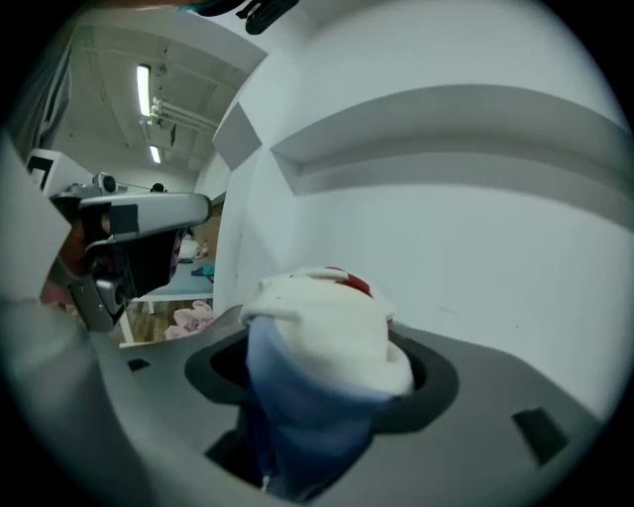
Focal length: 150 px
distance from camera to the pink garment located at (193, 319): 35.8 centimetres
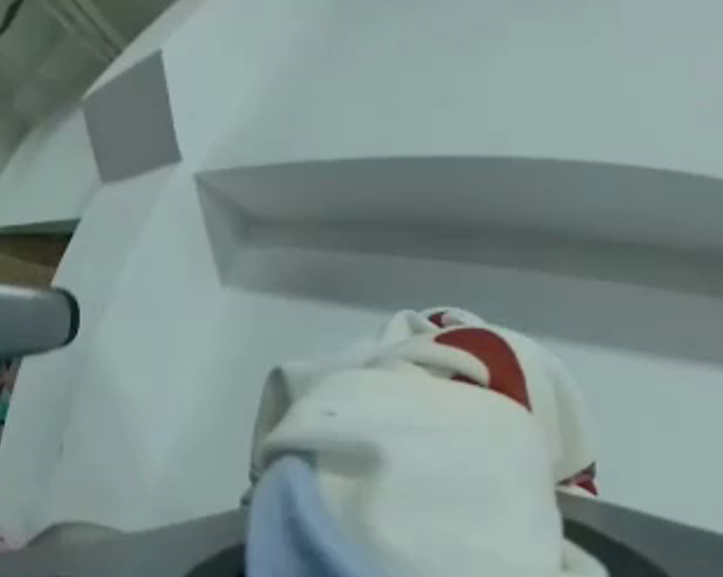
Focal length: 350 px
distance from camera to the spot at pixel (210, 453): 56.1 centimetres
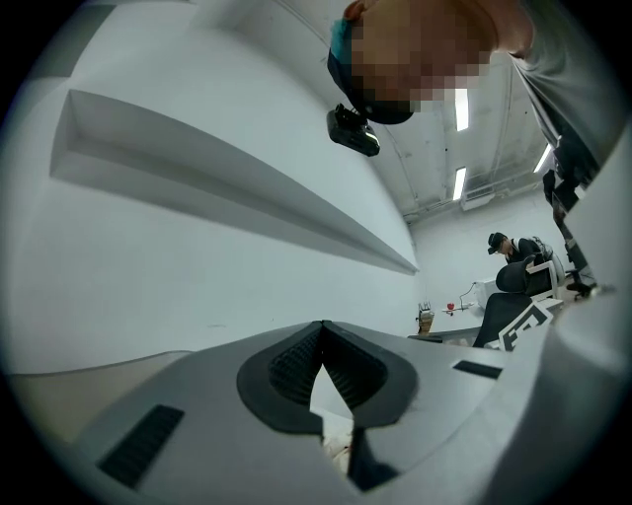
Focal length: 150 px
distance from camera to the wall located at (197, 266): 32.1 centimetres
